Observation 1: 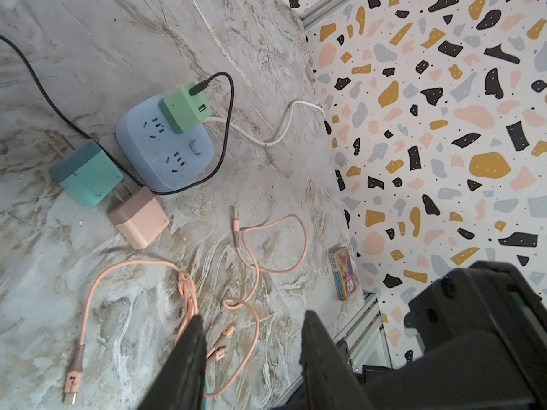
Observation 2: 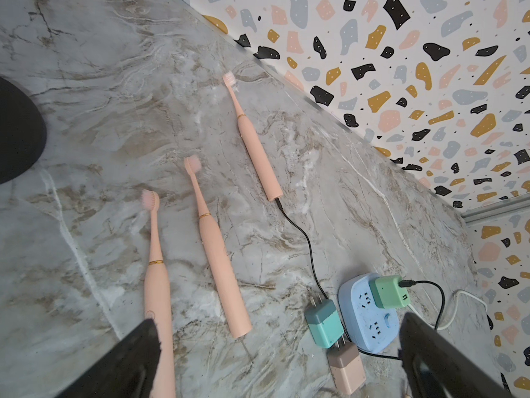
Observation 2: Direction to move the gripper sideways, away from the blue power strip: left.
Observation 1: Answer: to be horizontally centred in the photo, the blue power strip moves right.
